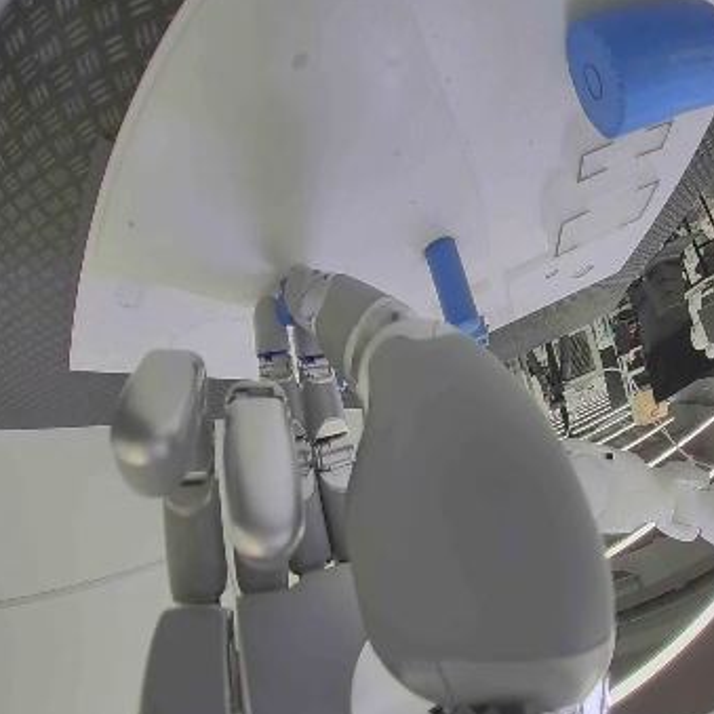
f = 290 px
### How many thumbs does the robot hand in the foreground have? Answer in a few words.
Just one thumb

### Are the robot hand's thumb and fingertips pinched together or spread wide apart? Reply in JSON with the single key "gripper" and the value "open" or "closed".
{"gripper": "closed"}

### Is the surface at (561, 411) at a shallower depth than the surface at (222, 215)? Return a boolean.
False

### How far from the camera would you say the surface at (302, 243) is? Roughly is fine. Write numbers in words.
One hundred twenty-one millimetres.

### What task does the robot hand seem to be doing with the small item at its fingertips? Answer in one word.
Grasping

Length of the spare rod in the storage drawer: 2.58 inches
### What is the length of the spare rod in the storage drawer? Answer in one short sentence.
The spare rod is 2.58 inches long.

### Which is the more distant of the surface at (458, 142) and the spot @ (451, 285)?
The spot @ (451, 285).

